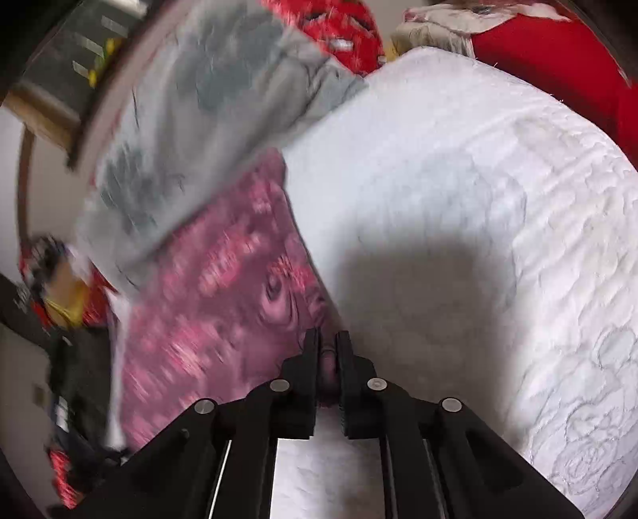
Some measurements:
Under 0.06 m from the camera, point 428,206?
no
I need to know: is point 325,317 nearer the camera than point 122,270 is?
yes
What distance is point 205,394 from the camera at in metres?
0.160 m
